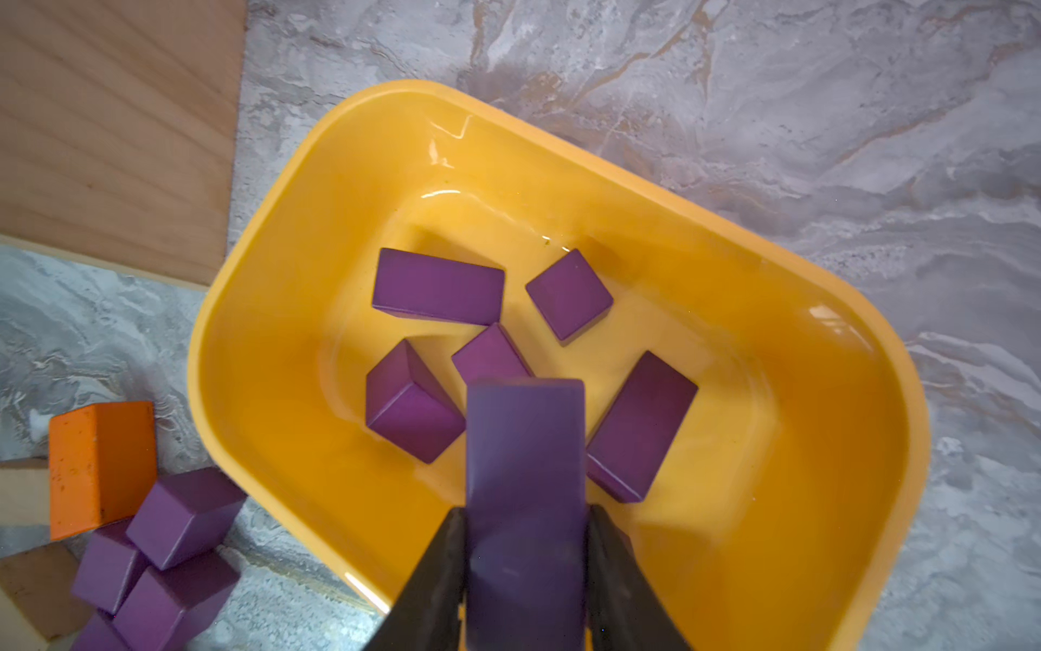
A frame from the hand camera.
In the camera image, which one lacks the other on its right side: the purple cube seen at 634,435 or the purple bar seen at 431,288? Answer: the purple cube
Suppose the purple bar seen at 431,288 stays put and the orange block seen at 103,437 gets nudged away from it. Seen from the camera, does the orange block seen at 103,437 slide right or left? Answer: left
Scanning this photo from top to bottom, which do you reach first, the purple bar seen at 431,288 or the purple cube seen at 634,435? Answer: the purple bar
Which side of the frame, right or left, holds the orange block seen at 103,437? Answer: left
